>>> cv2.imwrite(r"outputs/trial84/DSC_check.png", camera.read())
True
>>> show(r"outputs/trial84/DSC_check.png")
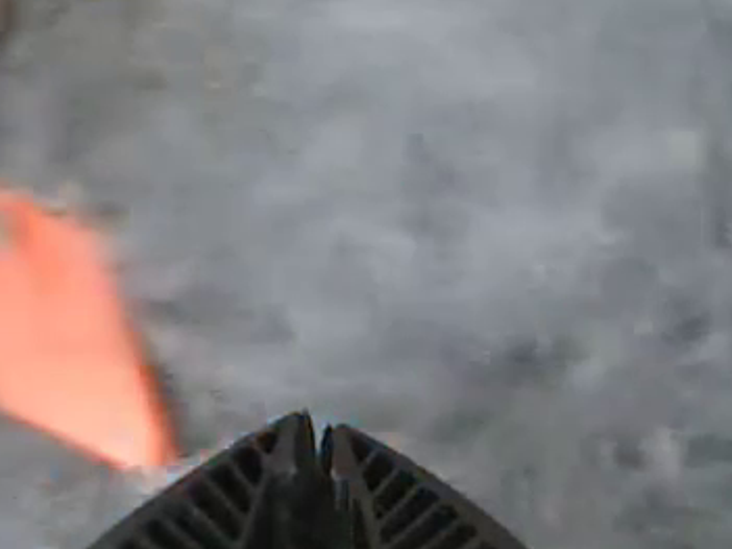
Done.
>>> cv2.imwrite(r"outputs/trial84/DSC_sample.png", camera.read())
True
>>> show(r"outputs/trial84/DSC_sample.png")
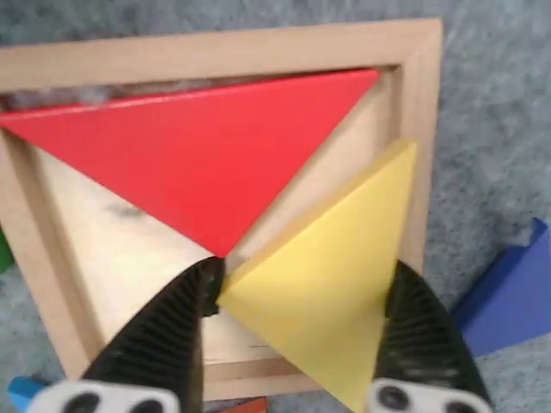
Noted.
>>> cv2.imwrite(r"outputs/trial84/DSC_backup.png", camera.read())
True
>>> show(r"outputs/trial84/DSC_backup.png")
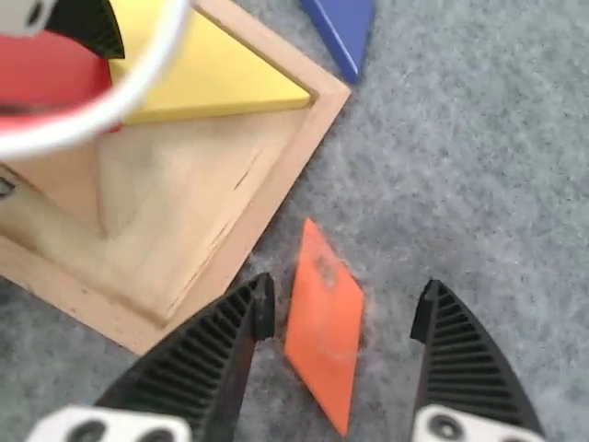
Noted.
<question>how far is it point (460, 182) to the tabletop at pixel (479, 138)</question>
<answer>2.4 centimeters.</answer>
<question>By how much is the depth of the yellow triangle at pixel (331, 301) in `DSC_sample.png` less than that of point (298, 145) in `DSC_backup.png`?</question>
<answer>4.7 centimeters.</answer>
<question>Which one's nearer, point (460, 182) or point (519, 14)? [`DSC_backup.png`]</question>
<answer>Point (460, 182).</answer>
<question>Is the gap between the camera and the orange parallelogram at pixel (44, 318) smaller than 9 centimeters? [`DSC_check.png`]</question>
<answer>No.</answer>
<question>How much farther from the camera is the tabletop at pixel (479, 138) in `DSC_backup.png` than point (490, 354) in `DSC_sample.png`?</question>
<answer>3.2 centimeters.</answer>
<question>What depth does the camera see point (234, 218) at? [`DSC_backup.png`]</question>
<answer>15.0 centimeters.</answer>
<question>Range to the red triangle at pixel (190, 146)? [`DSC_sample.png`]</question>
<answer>10.4 centimeters.</answer>
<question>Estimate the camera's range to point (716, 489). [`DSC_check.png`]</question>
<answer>18.2 centimeters.</answer>
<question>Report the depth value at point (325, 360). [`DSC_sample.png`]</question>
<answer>12.0 centimeters.</answer>
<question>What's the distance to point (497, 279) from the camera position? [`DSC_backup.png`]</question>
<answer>17.7 centimeters.</answer>
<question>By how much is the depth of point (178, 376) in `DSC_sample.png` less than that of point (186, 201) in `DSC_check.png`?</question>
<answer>10.2 centimeters.</answer>
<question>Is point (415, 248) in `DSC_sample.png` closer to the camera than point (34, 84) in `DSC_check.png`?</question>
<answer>Yes.</answer>
